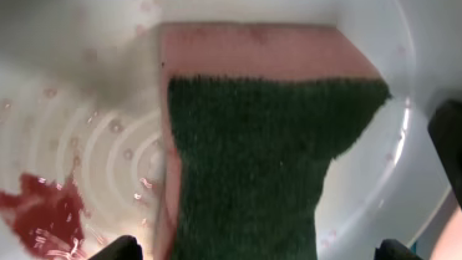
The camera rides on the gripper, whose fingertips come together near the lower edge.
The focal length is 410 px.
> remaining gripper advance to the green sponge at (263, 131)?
1.4 centimeters.
